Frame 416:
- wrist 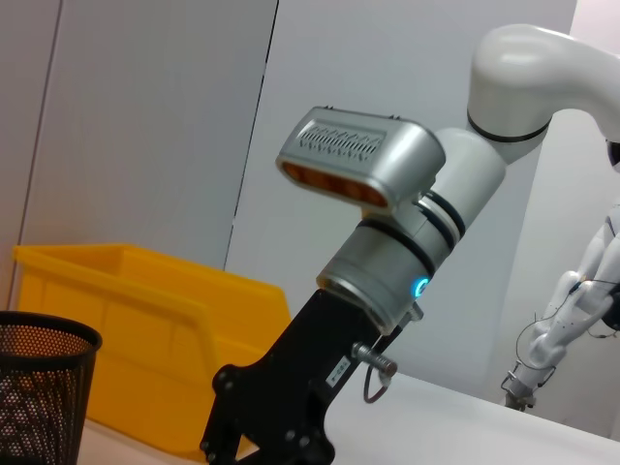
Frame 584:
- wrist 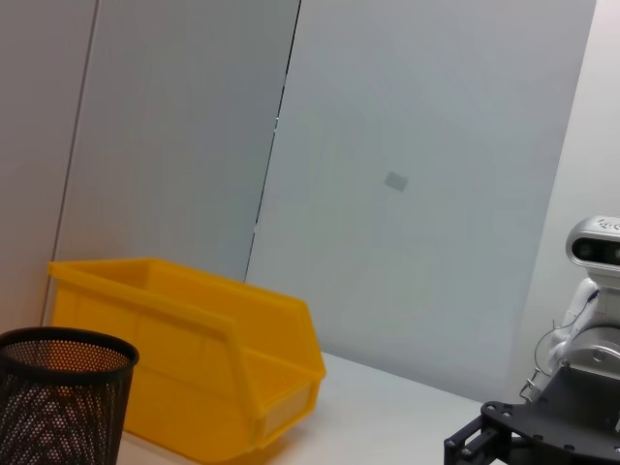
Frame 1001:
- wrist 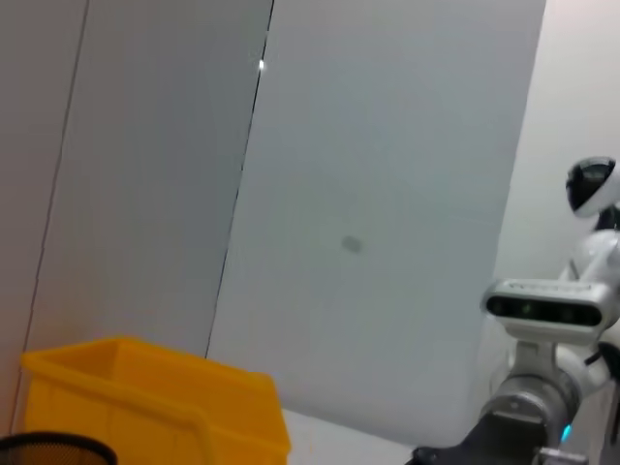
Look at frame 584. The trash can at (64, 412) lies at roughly 0.329 m from the camera.
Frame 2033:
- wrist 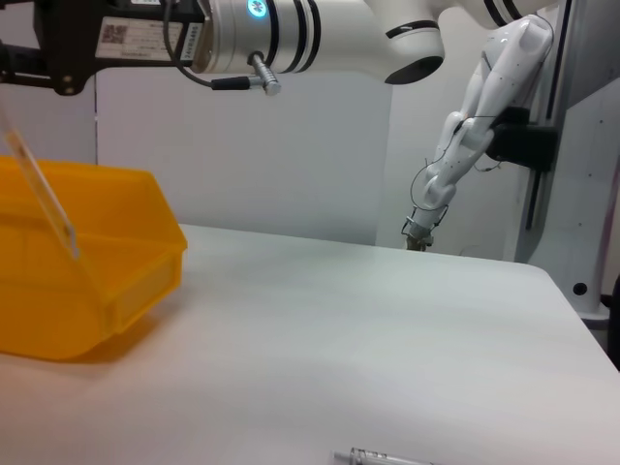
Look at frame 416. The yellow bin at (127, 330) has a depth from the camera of 0.453 m.
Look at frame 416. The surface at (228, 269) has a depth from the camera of 0.904 m.
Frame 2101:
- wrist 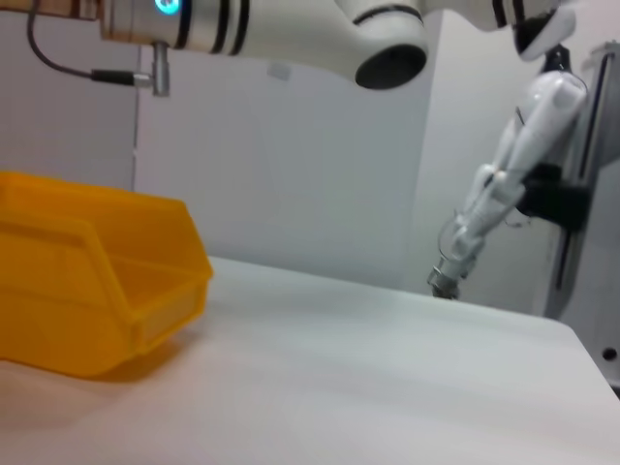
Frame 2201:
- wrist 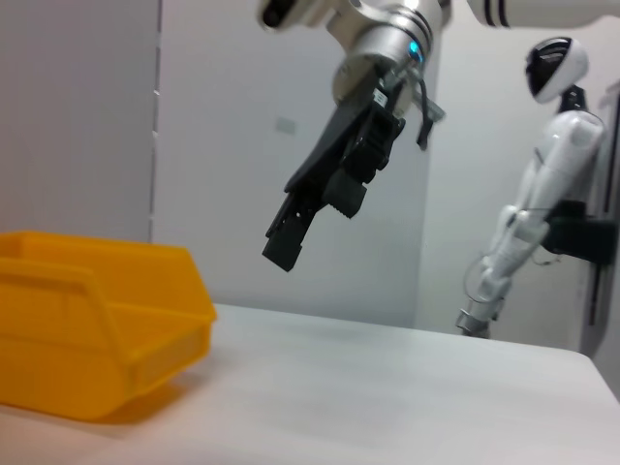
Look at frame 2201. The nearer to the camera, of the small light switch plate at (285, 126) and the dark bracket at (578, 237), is the small light switch plate.
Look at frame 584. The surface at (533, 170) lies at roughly 0.789 m from the camera.
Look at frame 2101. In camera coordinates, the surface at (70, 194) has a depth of 0.546 m.
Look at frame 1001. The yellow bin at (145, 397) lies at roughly 0.484 m from the camera.
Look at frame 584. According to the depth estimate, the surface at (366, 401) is 0.684 m from the camera.
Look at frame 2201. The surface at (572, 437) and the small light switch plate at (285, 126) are 0.535 m apart.
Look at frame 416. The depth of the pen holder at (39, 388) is 0.315 m.
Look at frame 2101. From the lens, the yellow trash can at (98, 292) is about 0.408 m away.
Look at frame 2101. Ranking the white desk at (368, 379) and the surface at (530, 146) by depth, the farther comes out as the surface at (530, 146).
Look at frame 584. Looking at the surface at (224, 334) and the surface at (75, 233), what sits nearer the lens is the surface at (224, 334).
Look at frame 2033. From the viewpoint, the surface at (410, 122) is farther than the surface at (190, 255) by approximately 1.687 m.
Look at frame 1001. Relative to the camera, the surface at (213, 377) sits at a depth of 0.607 m.
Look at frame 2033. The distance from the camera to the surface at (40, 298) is 0.408 m.
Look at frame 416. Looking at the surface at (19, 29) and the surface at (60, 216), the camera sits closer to the surface at (19, 29).
